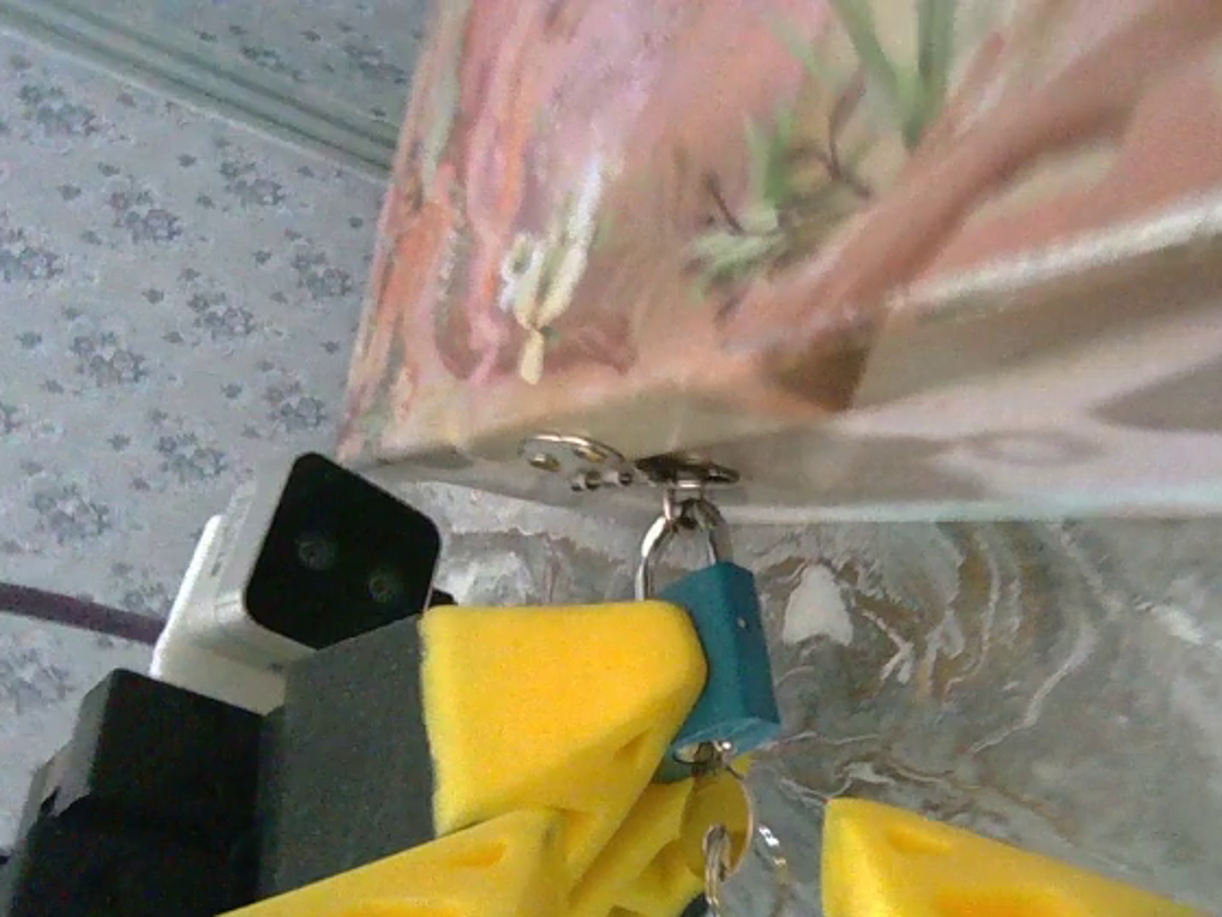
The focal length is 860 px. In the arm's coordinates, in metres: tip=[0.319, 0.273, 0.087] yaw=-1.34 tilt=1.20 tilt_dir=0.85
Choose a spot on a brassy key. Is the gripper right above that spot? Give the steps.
Brassy key: at (716, 826)
Where the gripper would land: (1079, 854)
Gap right in the picture ≈ -0.028 m
Gap up in the picture ≈ 0.004 m
Picture right, in the arm's axes = (cos(yaw), sin(yaw)) = (cos(-1.34), sin(-1.34)) = (0.229, -0.973)
Picture up, in the arm's axes = (-sin(yaw), cos(yaw)) = (0.973, 0.229)
Move = gap right × picture right + gap up × picture up = -0.028 × (0.229, -0.973) + 0.004 × (0.973, 0.229) = (-0.003, 0.028) m
Target = tip + move = (0.319, 0.273) + (-0.003, 0.028) = (0.316, 0.301) m
Length of the move = √((-0.003)² + 0.028²) = 0.028 m
Lined up (within 0.02 m)? 0.028 ≥ 0.02, so no
